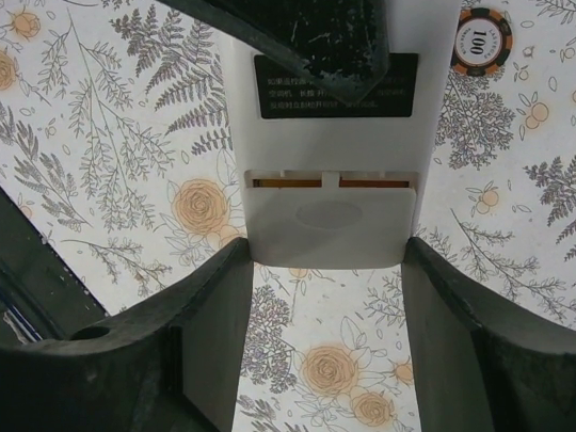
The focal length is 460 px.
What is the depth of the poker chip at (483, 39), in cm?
26.4
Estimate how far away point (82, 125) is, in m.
0.321
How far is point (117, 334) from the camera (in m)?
0.073
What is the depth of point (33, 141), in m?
0.329
